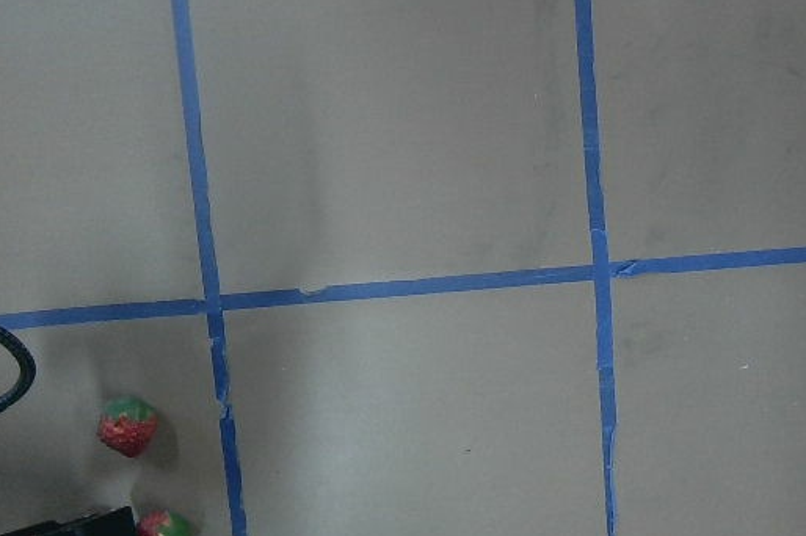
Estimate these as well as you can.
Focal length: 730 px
Prompt: will need to grip the strawberry seen at column 127, row 425, how wide is it
(a) 0.6 inches
(b) 2.3 inches
(c) 1.2 inches
Response: c

Prompt: Tell me the distance from the viewpoint to the strawberry seen at column 127, row 425.
(a) 16.9 inches
(b) 58.5 inches
(c) 31.5 inches
(d) 9.1 inches
Response: a

